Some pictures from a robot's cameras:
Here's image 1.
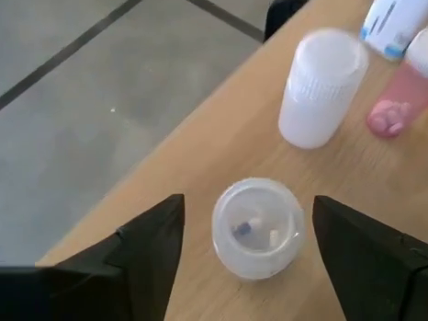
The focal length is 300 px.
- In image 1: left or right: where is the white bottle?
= right
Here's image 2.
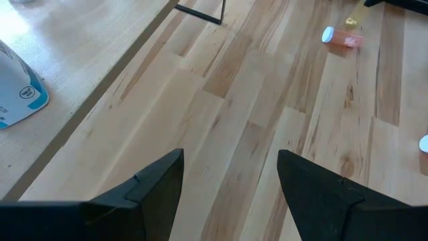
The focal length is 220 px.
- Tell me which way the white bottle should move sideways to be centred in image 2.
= right
